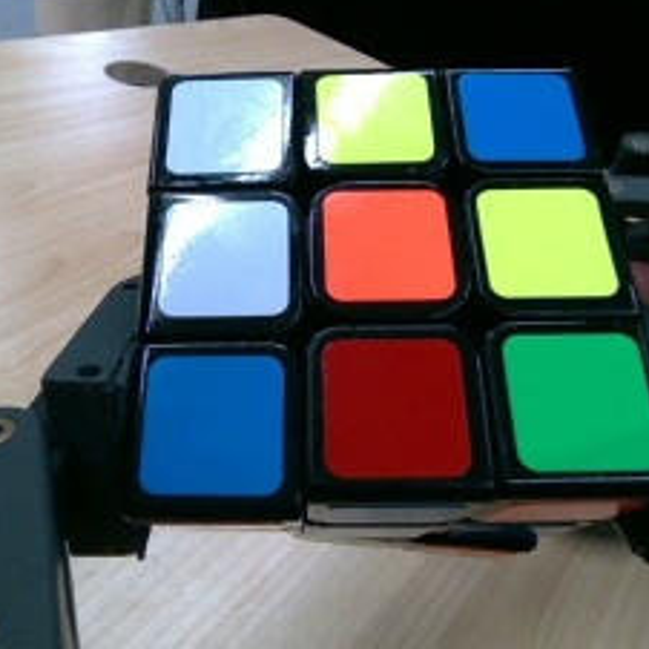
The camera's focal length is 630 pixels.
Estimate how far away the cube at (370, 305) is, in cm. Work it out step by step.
Physical size ≈ 6.1 cm
Edge pixels: (139, 305), (638, 305)
Apparent size = 638 − 139 = 499 px
Depth = focal length × physical size ÷ apparent size = 630 × 6.1 ÷ 499 = 7.7 cm
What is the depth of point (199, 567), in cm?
18.6
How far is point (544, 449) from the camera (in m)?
0.068
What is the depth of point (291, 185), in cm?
8.3
